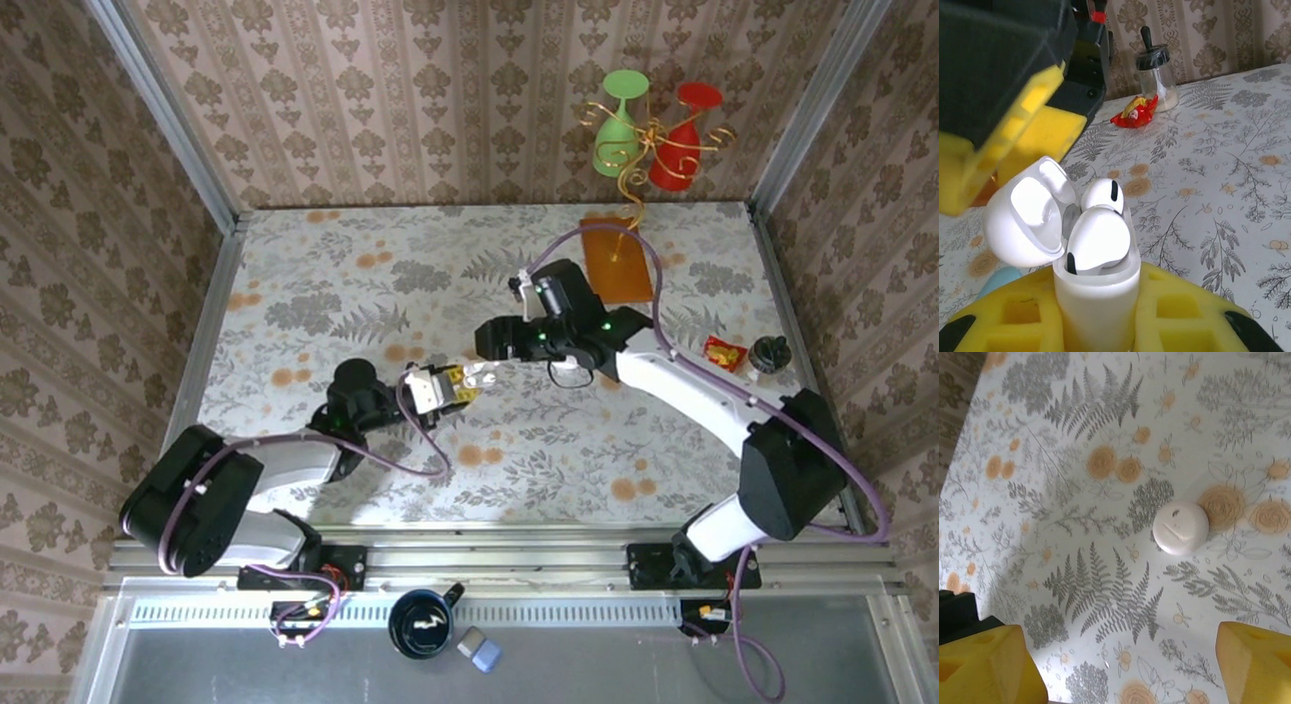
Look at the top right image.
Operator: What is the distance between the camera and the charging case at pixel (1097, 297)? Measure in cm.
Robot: about 6.0 cm
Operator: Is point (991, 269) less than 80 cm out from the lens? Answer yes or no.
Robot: yes
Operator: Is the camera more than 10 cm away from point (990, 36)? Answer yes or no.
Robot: no
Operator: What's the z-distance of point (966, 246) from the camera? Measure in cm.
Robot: about 39.3 cm
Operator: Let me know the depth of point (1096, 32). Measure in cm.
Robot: about 11.2 cm
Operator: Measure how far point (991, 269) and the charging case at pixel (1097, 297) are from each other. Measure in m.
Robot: about 0.329 m
